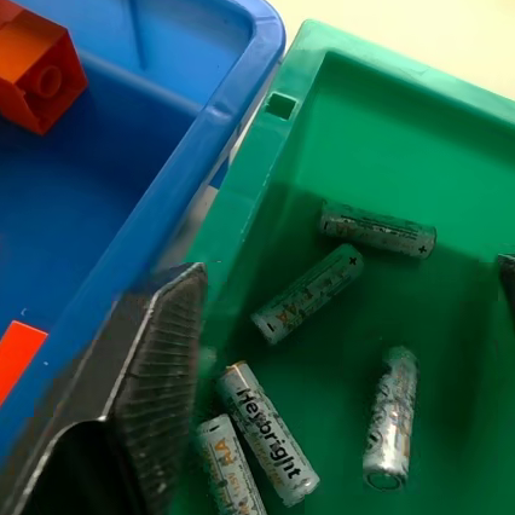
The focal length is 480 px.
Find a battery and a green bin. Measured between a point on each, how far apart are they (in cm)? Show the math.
Battery: at (254, 415), depth ~ 14.9 cm
Green bin: at (362, 127), depth ~ 16.5 cm
Gap across the image ~ 10.1 cm
Depth gap = 16.5 - 14.9 = 1.6 cm
Distance = sqrt(gap across the image**2 + depth gap**2) = sqrt(10.1**2 + 1.6**2) = 10.2 cm
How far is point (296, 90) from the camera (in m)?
0.137
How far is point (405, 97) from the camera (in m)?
0.148
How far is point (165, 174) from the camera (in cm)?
12.8
